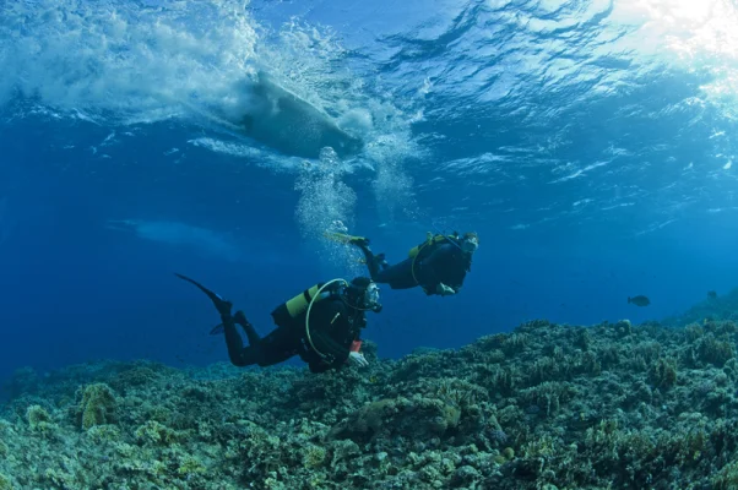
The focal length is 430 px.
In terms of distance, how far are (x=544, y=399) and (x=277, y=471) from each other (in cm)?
424

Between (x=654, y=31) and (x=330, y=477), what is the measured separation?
16.4 meters

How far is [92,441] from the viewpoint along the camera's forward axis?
5.44 metres

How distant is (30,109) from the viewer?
18.4m

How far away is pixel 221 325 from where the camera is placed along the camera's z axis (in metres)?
8.77

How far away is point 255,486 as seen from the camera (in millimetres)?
4207

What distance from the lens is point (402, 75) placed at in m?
15.4

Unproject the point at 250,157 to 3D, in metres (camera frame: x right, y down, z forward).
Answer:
(-6.76, -5.01, 24.41)

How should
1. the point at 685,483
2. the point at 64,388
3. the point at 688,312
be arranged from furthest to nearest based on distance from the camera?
the point at 688,312 → the point at 64,388 → the point at 685,483

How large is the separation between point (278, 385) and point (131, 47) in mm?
11693

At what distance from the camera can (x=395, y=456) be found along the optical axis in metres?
4.91

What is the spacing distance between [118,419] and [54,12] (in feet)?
39.5

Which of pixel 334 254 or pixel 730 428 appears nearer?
pixel 730 428

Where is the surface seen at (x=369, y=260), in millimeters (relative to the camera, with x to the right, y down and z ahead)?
(19, 463, 12898)

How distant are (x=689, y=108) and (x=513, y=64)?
10956mm

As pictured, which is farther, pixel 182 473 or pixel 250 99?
pixel 250 99

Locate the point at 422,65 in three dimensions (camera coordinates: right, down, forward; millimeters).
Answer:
(1845, -6215, 14773)

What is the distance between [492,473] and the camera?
12.5ft

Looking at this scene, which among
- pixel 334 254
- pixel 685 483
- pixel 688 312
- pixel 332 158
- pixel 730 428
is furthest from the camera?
pixel 334 254

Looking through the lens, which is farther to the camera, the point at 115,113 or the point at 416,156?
the point at 416,156

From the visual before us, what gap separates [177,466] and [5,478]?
1415mm

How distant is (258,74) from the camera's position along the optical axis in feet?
49.5

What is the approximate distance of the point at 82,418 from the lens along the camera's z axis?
654cm
